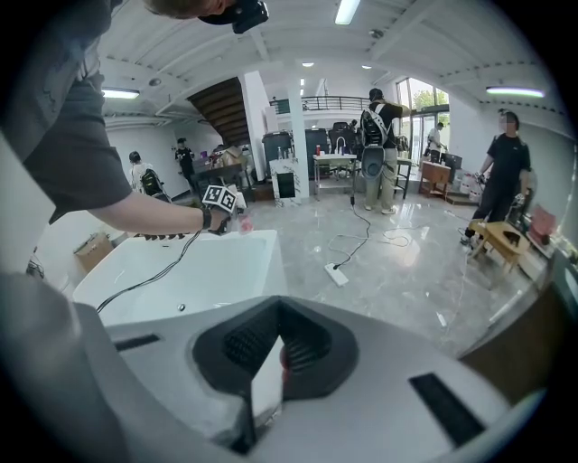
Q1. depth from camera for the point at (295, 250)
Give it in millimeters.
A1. 1404 millimeters

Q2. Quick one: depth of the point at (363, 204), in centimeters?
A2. 212.8 centimeters

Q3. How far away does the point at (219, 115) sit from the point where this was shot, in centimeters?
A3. 273.3 centimeters

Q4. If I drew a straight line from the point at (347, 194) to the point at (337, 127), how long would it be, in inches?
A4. 55.3 inches

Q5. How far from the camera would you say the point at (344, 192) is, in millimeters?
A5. 2735 millimeters

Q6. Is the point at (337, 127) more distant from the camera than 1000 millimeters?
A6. yes

